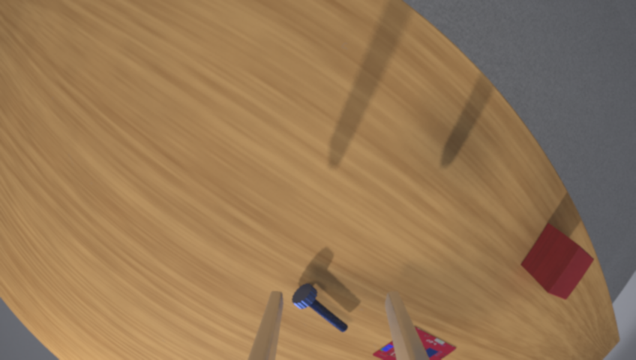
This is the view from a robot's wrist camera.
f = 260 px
What lateral offset do the fingertips have to make up to be aligned with the bolt near (x=307, y=299)?
=> Close to 1.7 cm to the left.
Tell me how far the end effector's fingertips are from the card near (x=430, y=343).
=> Close to 15.8 cm.
How far above or below the gripper's pointing line does point (x=162, y=348) sit in the in-hand camera?
=> Shift 14.6 cm down to line up.
Looking at the image, how far left or right of the fingertips is point (x=55, y=159)?
=> Probably 25.3 cm to the left.
Relative move from jaws to point (x=144, y=160)?
=> Move the gripper 13.3 cm to the left, 7.4 cm up and 3.9 cm forward.
By how much, and which way, is the cube near (x=556, y=262) off to the side of the gripper?
=> Just about 18.8 cm to the right.
